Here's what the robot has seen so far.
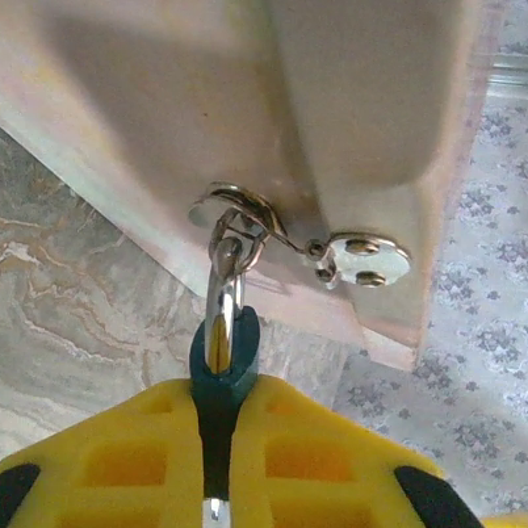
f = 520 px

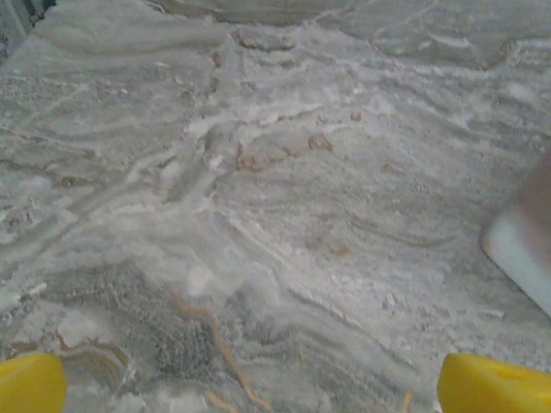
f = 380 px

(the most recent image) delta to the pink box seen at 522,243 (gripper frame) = 4 inches right / 0 inches up / 3 inches forward
